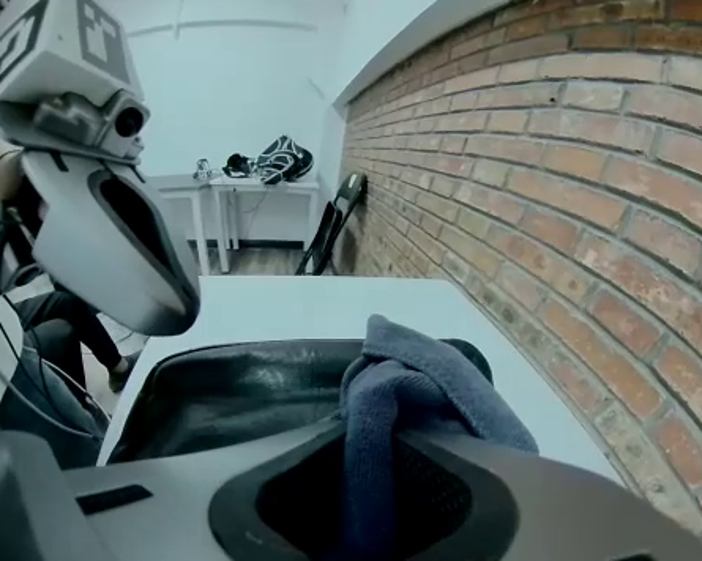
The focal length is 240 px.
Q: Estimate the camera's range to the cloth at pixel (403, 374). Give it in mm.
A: 98 mm
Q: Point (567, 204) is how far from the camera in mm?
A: 288 mm
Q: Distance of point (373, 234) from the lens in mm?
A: 1177 mm
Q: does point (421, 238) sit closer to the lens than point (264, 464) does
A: no
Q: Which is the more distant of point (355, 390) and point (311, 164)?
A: point (311, 164)
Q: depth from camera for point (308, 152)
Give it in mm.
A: 1808 mm
